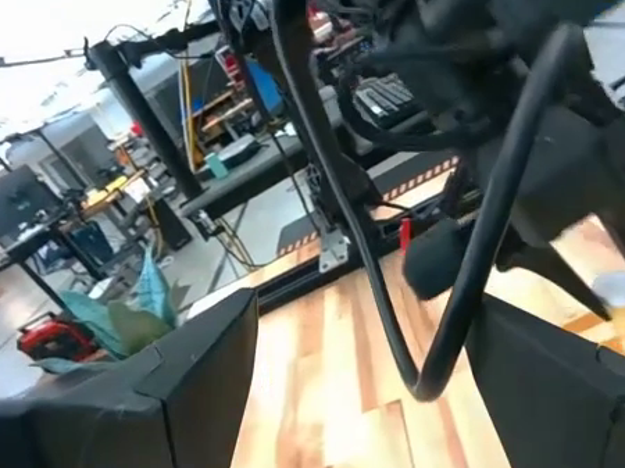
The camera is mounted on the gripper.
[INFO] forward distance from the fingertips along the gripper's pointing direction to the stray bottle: 14cm
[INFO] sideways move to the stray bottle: 16cm right
